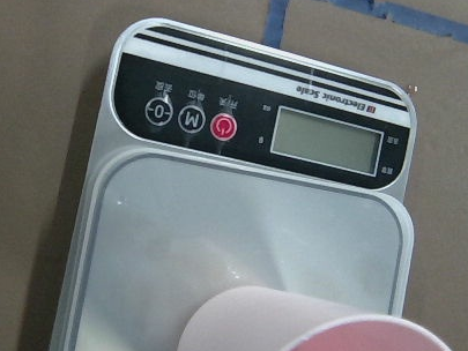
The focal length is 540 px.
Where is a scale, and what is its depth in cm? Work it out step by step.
Pixel: (249, 163)
Edge pixels: (75, 227), (404, 297)
Apparent span = √((404 − 75)² + (297 − 227)²) = 336 px
Physical span ≈ 14.8 cm
Distance = focal length × physical span ÷ apparent span = 540 × 14.8 ÷ 336 = 23.8 cm
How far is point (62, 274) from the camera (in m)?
0.233
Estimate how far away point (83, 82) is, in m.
0.233
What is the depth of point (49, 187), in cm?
23.0
